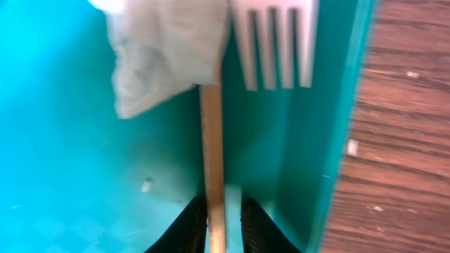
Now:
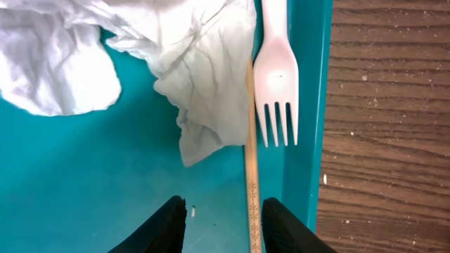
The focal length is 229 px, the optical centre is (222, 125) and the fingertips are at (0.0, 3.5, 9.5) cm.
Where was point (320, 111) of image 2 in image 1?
[358, 25]
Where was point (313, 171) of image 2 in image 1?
[335, 137]
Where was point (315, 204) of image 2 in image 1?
[330, 189]
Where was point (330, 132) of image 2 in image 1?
[373, 71]
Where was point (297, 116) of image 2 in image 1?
[310, 34]
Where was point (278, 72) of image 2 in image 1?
out of view
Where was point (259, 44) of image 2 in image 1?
out of view
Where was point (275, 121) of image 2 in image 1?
[267, 42]
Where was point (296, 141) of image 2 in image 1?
[307, 82]
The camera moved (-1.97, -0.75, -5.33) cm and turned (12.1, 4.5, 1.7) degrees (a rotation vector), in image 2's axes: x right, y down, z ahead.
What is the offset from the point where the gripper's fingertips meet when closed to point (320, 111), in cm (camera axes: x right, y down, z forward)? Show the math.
Same point in image 1: (358, 25)
Lens distortion: small
Corrected for the turn = (358, 25) rotated by (-12.1, -4.5, -1.7) degrees = (325, 78)
Disparity in y = 78 − 111 = -33 px
Pixels from centre = 78 − 125 = -47 px
Depth = (focal length × move down − pixels from centre × move ahead) / disparity = (229 × (-0.75) − (-47) × (-5.33)) / (-33) = (-171.75 − 250.51) / (-33) = -422.26 / (-33) = 12.8 cm
Right of the camera = (x − centre x) × depth / focal length = (320 − 222) × 12.8 / 229 = 5.5 cm
Down from the camera = (y − centre y) × depth / focal length = (111 − 125) × 12.8 / 229 = -0.8 cm
From the fingertips = (right, down, depth) − fingertips = (5.5, -0.8, 12.8) − (0.0, 3.5, 9.5) = (5.5, -4.3, 3.3) cm
Would closing now pinch that exact spot? no
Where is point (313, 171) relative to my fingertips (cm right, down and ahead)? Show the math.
Same point in image 1: (335, 137)
Lens distortion: small
Corrected for the turn = (335, 137) rotated by (-12.1, -4.5, -1.7) degrees = (318, 182)
Disparity in y = 182 − 171 = 11 px
Pixels from centre = 182 − 125 = 57 px
Depth = (focal length × move down − pixels from centre × move ahead) / disparity = (229 × (-0.75) − 57 × (-5.33)) / 11 = (-171.75 − (-303.81)) / 11 = 132.06 / 11 = 12.0 cm
Right of the camera = (x − centre x) × depth / focal length = (313 − 222) × 12.0 / 229 = 4.8 cm
Down from the camera = (y − centre y) × depth / focal length = (171 − 125) × 12.0 / 229 = 2.4 cm
From the fingertips = (right, down, depth) − fingertips = (4.8, 2.4, 12.0) − (0.0, 3.5, 9.5) = (4.8, -1.1, 2.5) cm
Would closing now pinch that exact spot? no
